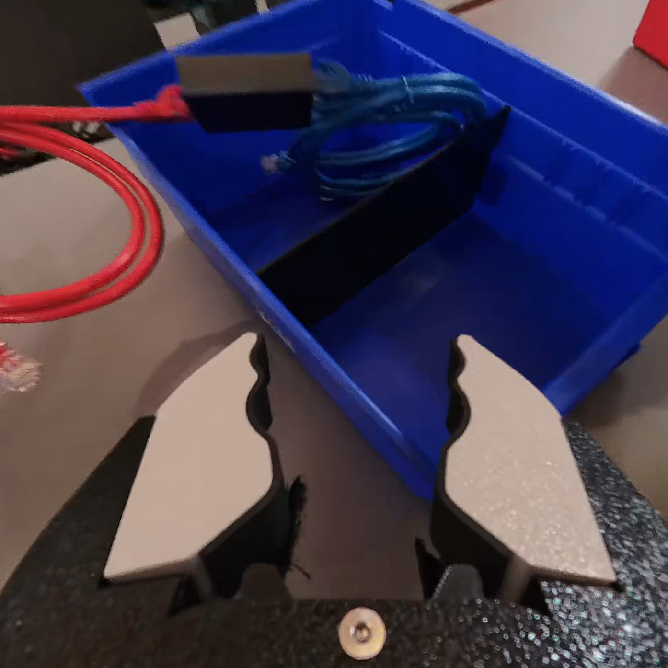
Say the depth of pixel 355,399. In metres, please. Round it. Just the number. 0.14
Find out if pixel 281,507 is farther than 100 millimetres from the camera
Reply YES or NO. NO
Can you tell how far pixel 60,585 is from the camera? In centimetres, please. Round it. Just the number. 6
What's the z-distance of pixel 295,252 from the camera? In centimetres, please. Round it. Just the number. 20
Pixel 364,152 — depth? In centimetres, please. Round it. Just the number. 27
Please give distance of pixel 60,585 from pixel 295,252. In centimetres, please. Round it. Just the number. 16
